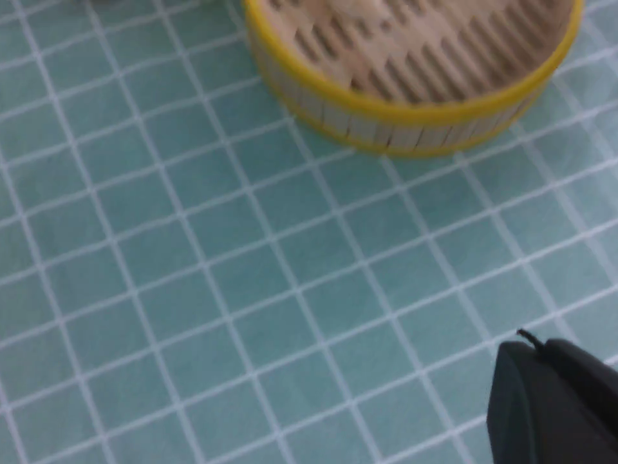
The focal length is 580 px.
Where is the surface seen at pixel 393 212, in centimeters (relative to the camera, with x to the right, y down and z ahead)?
(5.6, -1.3, 38.9)

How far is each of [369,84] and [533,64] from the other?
0.361 ft

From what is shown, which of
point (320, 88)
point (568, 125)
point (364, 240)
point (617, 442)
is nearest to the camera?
point (617, 442)

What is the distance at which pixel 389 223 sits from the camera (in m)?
0.386

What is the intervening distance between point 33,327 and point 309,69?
0.775 feet

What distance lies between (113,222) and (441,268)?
8.62 inches

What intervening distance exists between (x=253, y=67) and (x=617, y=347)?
1.007 ft

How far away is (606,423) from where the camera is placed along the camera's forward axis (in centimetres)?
8.8

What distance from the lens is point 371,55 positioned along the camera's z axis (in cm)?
39.7

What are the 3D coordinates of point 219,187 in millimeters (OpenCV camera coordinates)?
(-61, -30, 396)

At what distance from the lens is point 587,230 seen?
0.386 m

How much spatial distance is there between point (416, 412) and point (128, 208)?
0.228m

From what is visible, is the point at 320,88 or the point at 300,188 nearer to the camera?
the point at 320,88

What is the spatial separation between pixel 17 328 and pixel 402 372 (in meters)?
0.243

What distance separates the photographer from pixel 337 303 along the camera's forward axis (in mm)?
369

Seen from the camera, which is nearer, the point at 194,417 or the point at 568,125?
the point at 194,417

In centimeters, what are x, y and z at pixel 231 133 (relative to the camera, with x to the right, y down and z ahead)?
(-5.4, -6.9, 40.9)

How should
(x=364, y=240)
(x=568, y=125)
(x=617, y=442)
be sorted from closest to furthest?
(x=617, y=442) → (x=364, y=240) → (x=568, y=125)

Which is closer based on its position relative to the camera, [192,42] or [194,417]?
[194,417]

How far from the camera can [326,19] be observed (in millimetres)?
405

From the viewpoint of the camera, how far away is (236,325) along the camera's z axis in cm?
36.6

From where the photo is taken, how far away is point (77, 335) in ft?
1.202

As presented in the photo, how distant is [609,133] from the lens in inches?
16.17
